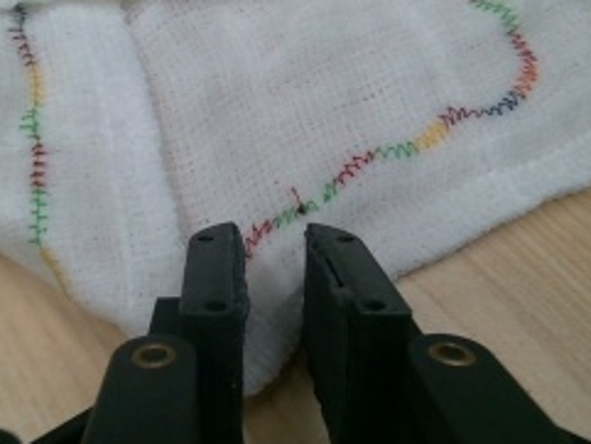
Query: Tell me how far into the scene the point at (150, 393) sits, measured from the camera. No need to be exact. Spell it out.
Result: Six centimetres
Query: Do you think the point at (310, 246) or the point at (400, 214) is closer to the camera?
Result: The point at (310, 246)
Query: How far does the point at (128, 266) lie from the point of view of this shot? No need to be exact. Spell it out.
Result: Nine centimetres
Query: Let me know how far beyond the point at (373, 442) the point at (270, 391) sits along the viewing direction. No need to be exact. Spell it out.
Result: Two centimetres
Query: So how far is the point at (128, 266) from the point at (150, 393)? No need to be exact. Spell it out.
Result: Four centimetres
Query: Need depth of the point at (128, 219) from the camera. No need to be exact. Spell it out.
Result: Nine centimetres
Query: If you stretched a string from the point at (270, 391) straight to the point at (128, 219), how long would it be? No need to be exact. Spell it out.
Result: Four centimetres
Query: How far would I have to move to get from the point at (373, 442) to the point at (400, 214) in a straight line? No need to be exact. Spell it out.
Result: Six centimetres
